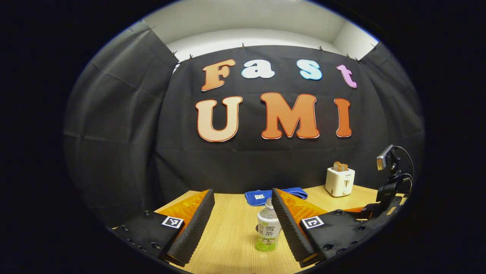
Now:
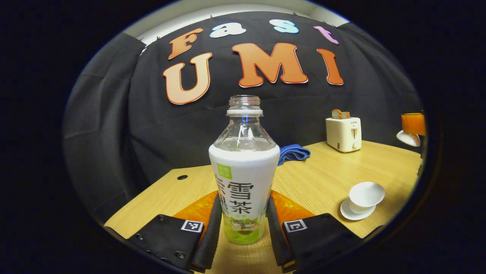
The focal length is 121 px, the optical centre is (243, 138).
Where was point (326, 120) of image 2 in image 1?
[328, 170]
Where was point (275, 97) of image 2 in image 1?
[289, 149]
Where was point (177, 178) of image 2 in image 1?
hidden
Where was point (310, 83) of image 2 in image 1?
[320, 137]
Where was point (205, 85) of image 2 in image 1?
[233, 130]
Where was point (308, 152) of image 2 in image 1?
[306, 195]
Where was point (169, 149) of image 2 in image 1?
[191, 175]
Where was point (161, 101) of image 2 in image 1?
[191, 131]
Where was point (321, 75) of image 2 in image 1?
[332, 128]
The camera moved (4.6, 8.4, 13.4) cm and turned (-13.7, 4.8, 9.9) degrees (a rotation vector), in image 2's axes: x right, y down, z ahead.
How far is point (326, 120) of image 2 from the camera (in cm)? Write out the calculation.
Match in image 1: (328, 170)
Lens distortion: too large to triangulate
Depth ~ 52.9 cm
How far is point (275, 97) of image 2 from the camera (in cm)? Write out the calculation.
Match in image 1: (289, 149)
Lens distortion: too large to triangulate
Depth ~ 50.9 cm
